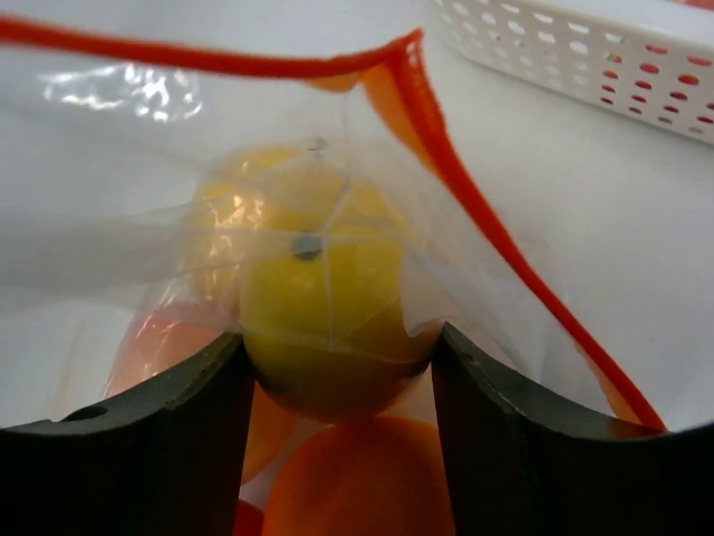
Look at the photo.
### Checking: how far is pixel (x=528, y=308) from my camera right now, in metres?
About 0.185 m.

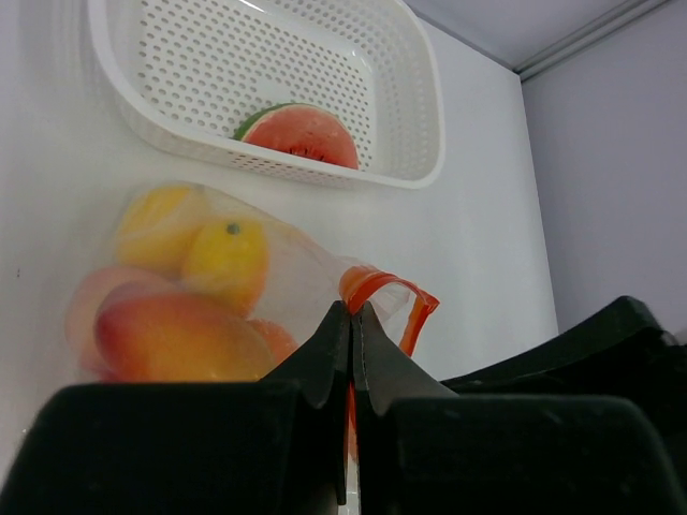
### Checking: how far is pixel (x=93, y=481) from my camera right now, in metres?
About 0.030 m.

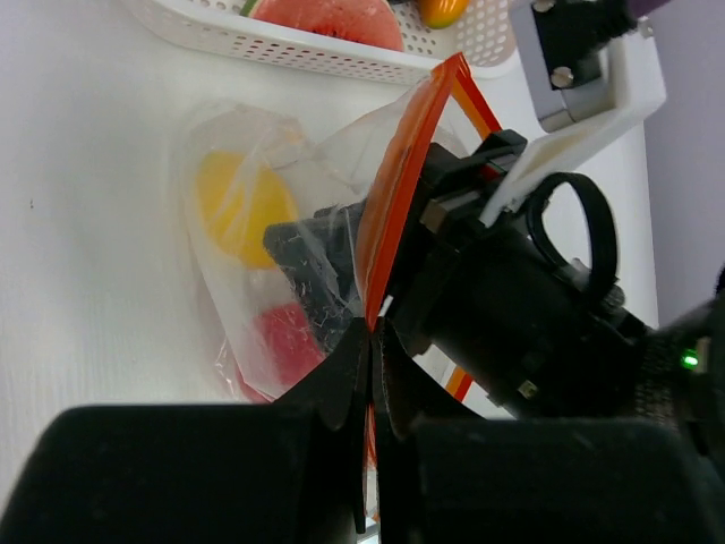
### Checking: how far is pixel (x=136, y=110) from my camera right now, in metres?
About 0.303 m.

